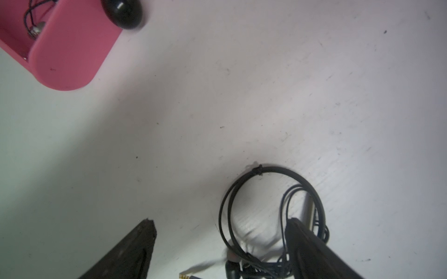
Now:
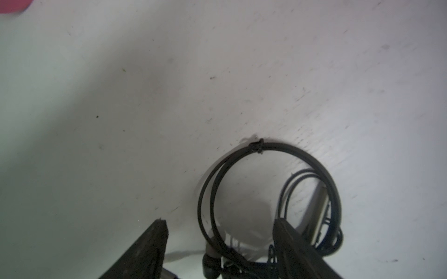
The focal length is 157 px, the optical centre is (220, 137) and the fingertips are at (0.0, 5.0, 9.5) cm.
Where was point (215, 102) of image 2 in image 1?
[224, 143]
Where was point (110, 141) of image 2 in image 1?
[146, 175]
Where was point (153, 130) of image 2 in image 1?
[179, 166]
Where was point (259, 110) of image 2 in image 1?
[256, 148]
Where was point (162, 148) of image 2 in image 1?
[186, 179]
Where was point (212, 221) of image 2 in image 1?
[230, 233]
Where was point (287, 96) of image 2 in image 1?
[275, 138]
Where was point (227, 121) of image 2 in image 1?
[234, 155]
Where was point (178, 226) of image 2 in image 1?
[199, 240]
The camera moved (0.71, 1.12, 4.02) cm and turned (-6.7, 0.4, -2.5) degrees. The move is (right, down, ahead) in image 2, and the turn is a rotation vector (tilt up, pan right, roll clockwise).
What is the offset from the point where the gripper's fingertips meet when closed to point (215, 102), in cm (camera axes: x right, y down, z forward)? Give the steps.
In image 1: (224, 143)
Lens distortion: small, but non-square pixels can throw off triangulation
Estimated depth: about 10.2 cm
Right of the camera: about -0.3 cm
Down from the camera: about -2.1 cm
Offset = (right, down, depth) - fingertips = (-0.3, -2.1, 10.2) - (0.0, 5.0, 9.5) = (-0.3, -7.1, 0.7) cm
If I closed now, would that point be between the fingertips? no
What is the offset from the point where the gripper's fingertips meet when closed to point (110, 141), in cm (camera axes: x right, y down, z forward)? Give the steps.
In image 1: (146, 175)
Lens distortion: small
Without the rotation = (146, 175) rotated by (6.7, -0.4, 2.5) degrees = (145, 153)
Shift in x = 145 - 110 = 35 px
Pixels from centre = 145 - 220 = -75 px
Depth = (focal length * move right - pixels from centre * move ahead) / shift = (157 * 0.71 - (-75) * 4.02) / 35 = (111.47 - (-301.5)) / 35 = 412.97 / 35 = 11.8 cm
Right of the camera = (x - centre x) * depth / focal length = (110 - 220) * 11.8 / 157 = -8.3 cm
Down from the camera = (y - centre y) * depth / focal length = (141 - 137) * 11.8 / 157 = 0.3 cm
Offset = (right, down, depth) - fingertips = (-8.3, 0.3, 11.8) - (0.0, 5.0, 9.5) = (-8.3, -4.7, 2.3) cm
If I closed now, would that point be between the fingertips? no
